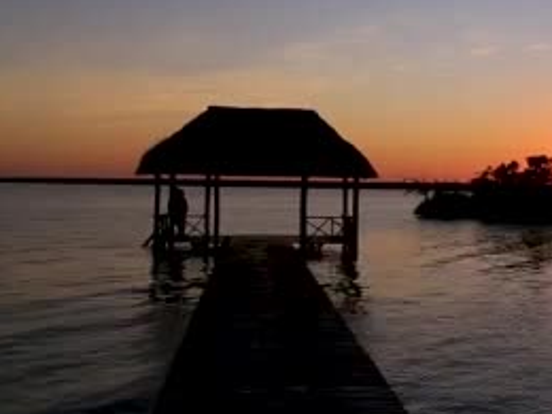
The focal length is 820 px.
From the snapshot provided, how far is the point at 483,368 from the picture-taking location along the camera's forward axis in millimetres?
15033

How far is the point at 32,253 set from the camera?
39.8 metres

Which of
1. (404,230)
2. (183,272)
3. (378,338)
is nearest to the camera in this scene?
(378,338)

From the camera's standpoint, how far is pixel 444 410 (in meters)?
12.4

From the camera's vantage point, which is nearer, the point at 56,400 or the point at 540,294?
the point at 56,400

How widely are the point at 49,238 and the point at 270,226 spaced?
20017 millimetres

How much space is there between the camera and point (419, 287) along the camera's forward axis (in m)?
26.4

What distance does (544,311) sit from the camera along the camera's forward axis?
2151 centimetres

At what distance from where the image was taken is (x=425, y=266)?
3294 centimetres

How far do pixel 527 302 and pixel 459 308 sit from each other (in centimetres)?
247

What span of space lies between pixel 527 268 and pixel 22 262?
20.3 meters

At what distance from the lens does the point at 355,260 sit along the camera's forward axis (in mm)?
32632

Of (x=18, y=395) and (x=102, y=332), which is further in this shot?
(x=102, y=332)

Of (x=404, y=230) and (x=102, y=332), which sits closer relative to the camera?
(x=102, y=332)

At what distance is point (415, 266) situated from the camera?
33107 mm

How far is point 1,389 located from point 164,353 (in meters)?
3.31

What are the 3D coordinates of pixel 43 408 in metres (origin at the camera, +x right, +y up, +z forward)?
(-3.34, -2.95, 13.16)

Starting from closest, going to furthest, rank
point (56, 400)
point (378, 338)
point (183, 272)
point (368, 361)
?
point (368, 361) < point (56, 400) < point (378, 338) < point (183, 272)

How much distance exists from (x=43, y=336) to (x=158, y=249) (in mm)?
14192

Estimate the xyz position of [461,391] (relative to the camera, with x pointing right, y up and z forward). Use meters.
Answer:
(3.06, -3.05, 13.44)

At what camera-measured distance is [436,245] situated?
4381cm

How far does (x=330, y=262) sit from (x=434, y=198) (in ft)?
145

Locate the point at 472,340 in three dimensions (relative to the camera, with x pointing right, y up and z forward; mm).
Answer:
(4251, -2912, 17562)
